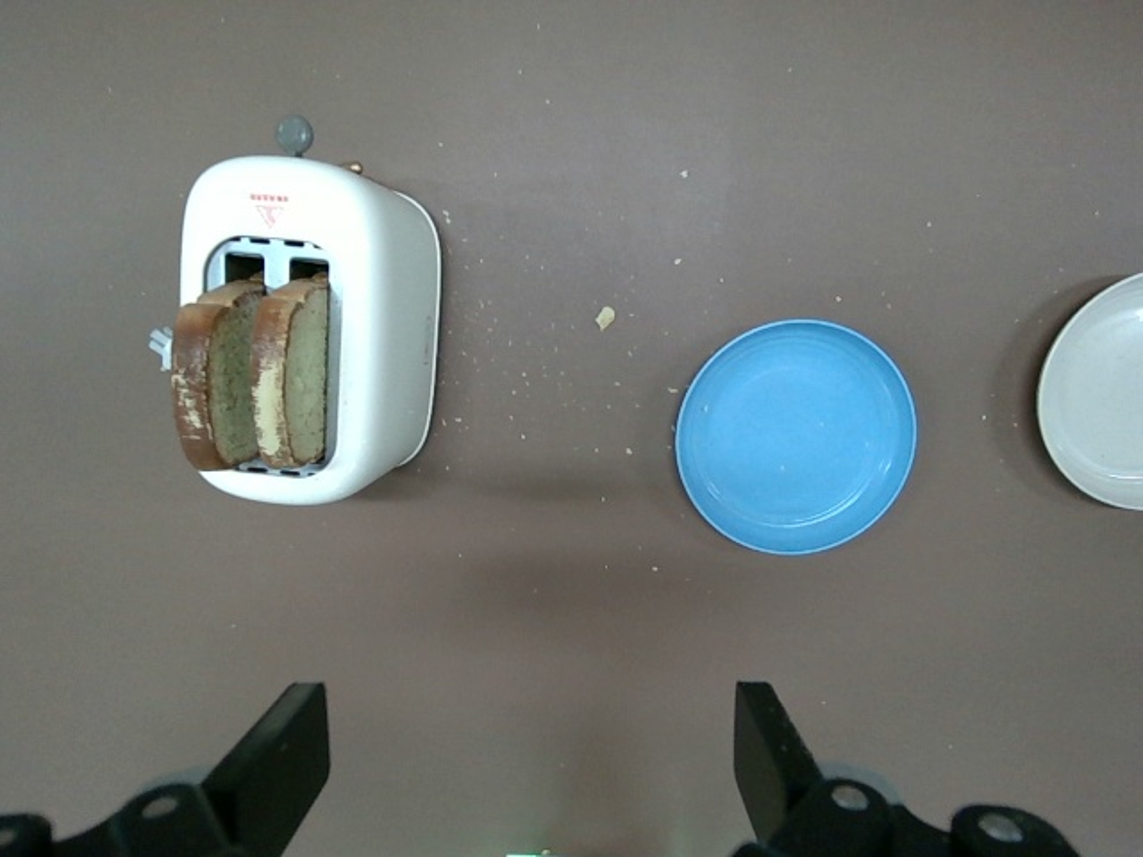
The span of the blue plate at <799, 434> from edge to edge is 201 millimetres.
Between the blue plate at <799, 434> and the toaster at <377, 322>, the one closer to the camera is the toaster.
In camera coordinates, the beige plate at <1099, 395> has a depth of 565 millimetres.
